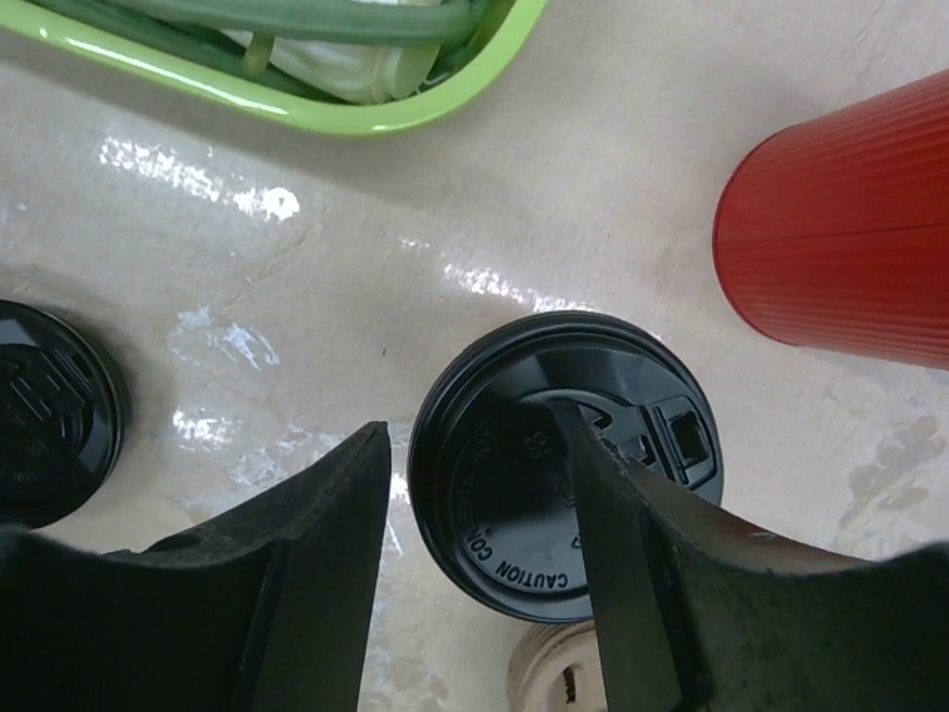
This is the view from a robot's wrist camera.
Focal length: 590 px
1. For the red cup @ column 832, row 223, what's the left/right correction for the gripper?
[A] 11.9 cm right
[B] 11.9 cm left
A
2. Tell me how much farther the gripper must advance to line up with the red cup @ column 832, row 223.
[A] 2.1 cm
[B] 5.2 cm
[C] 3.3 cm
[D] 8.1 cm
D
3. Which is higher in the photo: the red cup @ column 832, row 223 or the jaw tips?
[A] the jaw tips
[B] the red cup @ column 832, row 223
B
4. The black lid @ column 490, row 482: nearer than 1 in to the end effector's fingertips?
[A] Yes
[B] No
A
